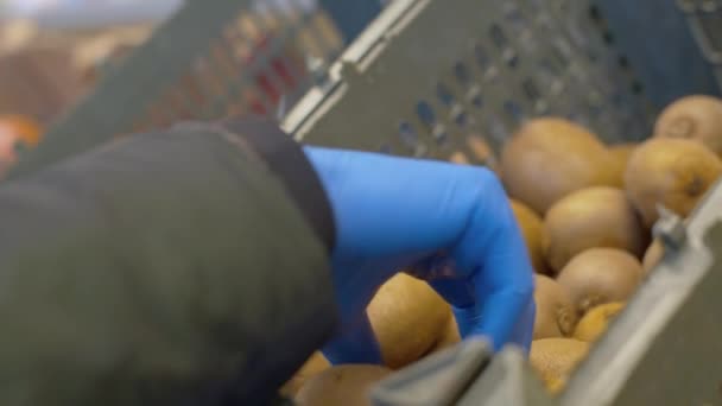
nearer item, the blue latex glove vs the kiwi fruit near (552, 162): blue latex glove
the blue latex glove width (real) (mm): 101
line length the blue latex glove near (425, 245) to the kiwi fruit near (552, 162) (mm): 281
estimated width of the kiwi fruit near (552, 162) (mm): 52
